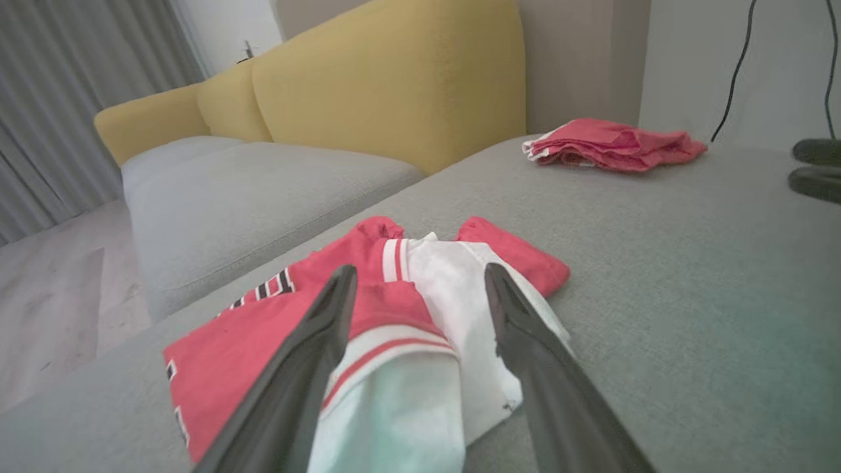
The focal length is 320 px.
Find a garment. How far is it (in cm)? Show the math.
Pixel: (600, 143)
Opposite edges: (537, 139), (702, 153)
Size in pixels = √((702 - 537)² + (153 - 139)²) = 166 px
True size ≈ 19.2 cm
Depth = focal length · true size / size in pixels = 320 · 19.2 / 166 = 37.0 cm
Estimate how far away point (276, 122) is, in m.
1.32
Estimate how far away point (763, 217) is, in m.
0.27
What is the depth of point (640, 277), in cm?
22.8
